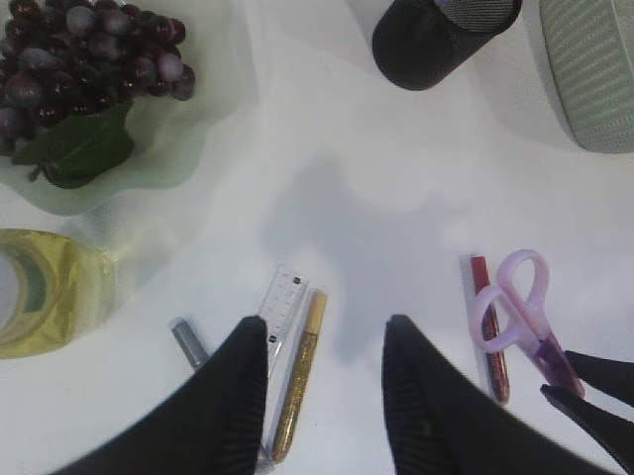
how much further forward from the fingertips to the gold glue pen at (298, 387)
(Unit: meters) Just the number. 0.206
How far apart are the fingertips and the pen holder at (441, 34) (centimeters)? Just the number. 30.8
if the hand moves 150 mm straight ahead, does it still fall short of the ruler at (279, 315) Yes
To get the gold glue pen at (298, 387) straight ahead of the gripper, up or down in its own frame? down
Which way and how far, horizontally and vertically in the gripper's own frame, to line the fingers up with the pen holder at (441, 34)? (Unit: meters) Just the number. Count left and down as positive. (-0.087, -0.072)
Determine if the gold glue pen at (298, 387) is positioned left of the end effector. Yes
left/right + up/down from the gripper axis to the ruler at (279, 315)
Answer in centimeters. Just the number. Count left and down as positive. (3.4, 13.6)
